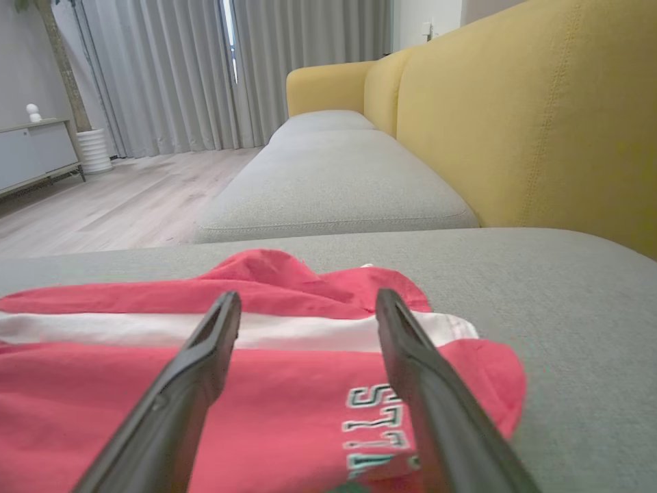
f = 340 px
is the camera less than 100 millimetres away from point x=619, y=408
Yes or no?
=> No
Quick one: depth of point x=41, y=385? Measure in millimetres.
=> 157 millimetres
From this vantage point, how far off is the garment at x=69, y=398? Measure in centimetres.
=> 15.6 centimetres
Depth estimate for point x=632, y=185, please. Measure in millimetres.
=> 541 millimetres
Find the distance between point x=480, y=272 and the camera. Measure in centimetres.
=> 34.5 centimetres
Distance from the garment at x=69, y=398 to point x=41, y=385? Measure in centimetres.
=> 1.8 centimetres
